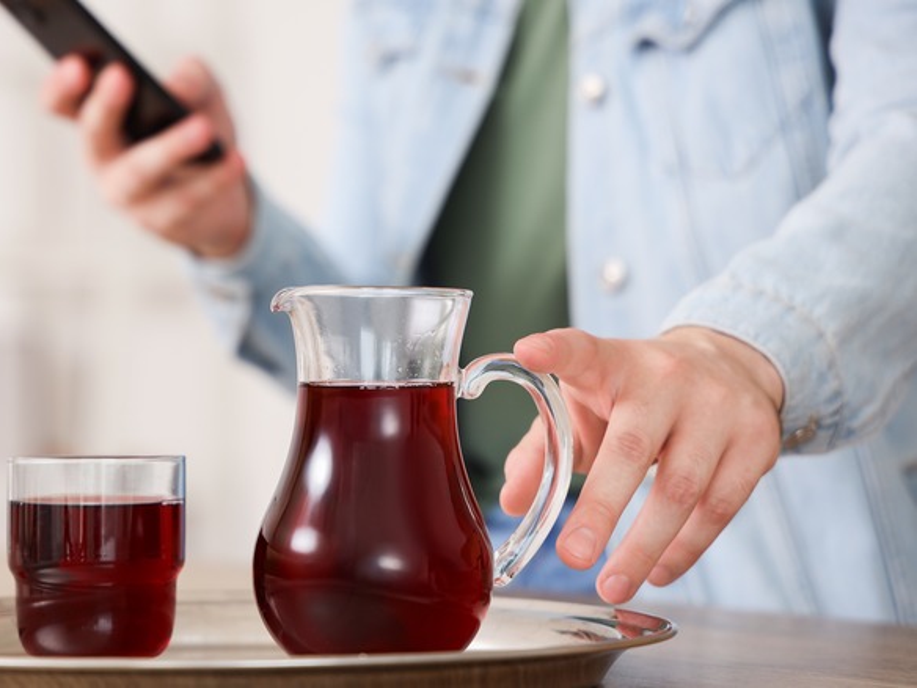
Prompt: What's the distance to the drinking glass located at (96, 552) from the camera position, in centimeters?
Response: 97.4cm.

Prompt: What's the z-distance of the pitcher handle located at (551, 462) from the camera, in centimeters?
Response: 98.3cm.

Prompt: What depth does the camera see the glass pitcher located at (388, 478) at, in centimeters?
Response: 94.8cm.

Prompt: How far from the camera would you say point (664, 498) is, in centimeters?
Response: 101.4cm.

